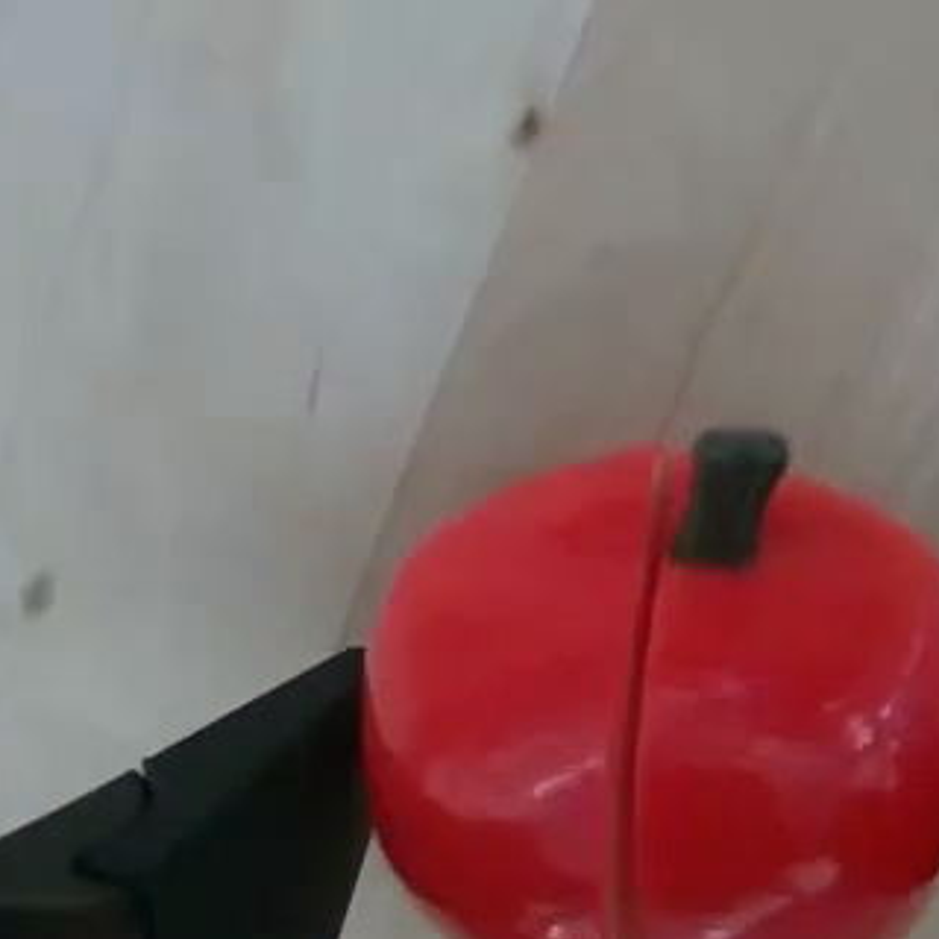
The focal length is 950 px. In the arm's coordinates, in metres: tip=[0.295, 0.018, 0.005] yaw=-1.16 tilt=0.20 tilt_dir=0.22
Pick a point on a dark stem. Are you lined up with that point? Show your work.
Dark stem: pixel (735, 497)
Where the gripper would land: (676, 696)
Offset right in the image: about 0.002 m
Offset up in the image: about 0.027 m
Image right, in the arm's axes = (cos(yaw), sin(yaw)) = (cos(-1.16), sin(-1.16)) = (0.399, -0.917)
Image up, in the arm's axes = (-sin(yaw), cos(yaw)) = (0.917, 0.399)
Move = offset right * image right + offset up * image up = 0.002 * (0.399, -0.917) + 0.027 * (0.917, 0.399) = (0.026, 0.009) m
Target = tip + move = (0.295, 0.018) + (0.026, 0.009) = (0.321, 0.027) m
Length of the move = sqrt(0.026^2 + 0.009^2) = 0.028 m
Lined up (within 0.02 m)? 0.028 >= 0.02, so no
